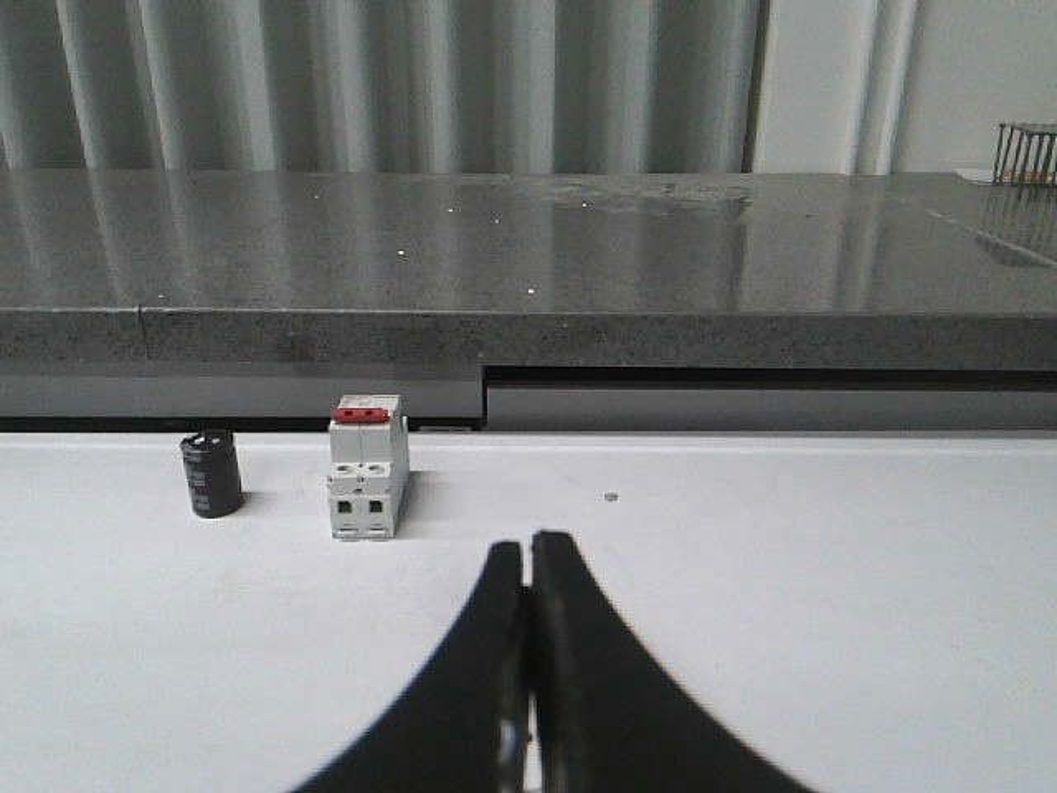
If you measured the black cylinder seen at <210, 463> with a tape, what would you get along its longest side?
1) 19.1 centimetres
2) 10.0 centimetres
3) 5.3 centimetres
4) 2.8 centimetres
=> 3
What's the biggest dimension of the breaker seen at <369, 425>?
1) 14.5 centimetres
2) 8.3 centimetres
3) 25.4 centimetres
4) 4.7 centimetres
=> 2
If I'm looking through this camera, how far away is the breaker seen at <369, 425>?
1) 46.0 centimetres
2) 73.5 centimetres
=> 1
